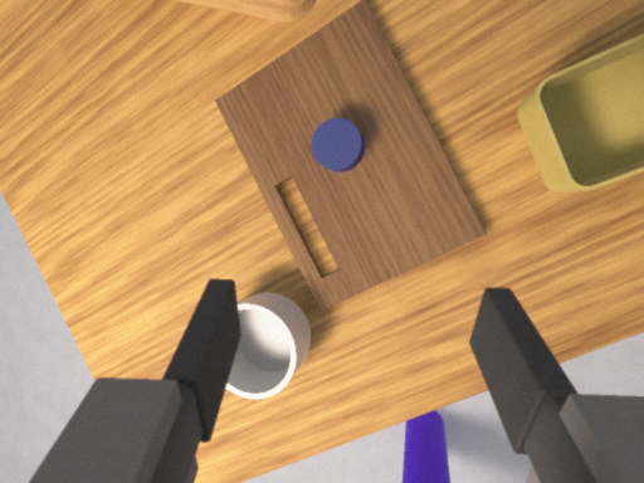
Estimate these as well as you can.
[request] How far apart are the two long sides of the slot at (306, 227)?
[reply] roughly 17 millimeters
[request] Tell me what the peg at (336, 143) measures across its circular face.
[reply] roughly 37 millimeters
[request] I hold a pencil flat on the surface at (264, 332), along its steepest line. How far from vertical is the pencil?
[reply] roughly 90 degrees
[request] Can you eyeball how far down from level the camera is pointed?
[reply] roughly 75 degrees
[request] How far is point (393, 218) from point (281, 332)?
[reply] roughly 137 millimeters
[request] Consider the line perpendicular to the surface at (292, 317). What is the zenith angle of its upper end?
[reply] roughly 89 degrees
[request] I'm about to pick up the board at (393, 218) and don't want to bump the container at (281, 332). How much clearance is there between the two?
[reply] roughly 17 millimeters
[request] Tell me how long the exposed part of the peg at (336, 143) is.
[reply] roughly 20 millimeters
